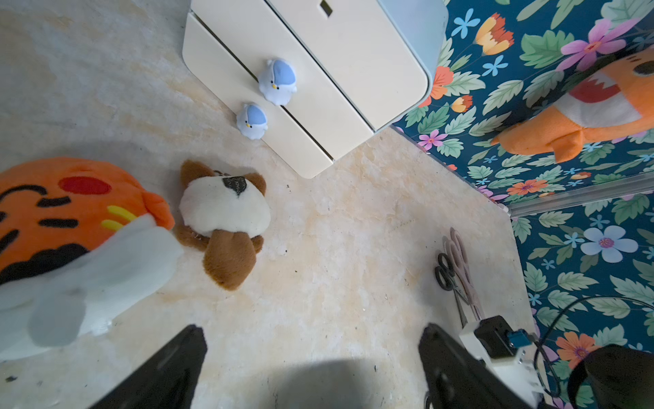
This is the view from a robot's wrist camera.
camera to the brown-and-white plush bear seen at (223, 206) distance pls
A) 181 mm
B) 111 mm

A

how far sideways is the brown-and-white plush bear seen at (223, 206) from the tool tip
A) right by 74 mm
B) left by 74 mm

B

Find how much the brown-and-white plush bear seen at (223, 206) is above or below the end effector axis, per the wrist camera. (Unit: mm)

Up by 6 mm

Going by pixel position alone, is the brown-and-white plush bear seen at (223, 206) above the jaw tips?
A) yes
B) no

A

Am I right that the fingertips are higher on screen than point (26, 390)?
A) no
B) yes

B

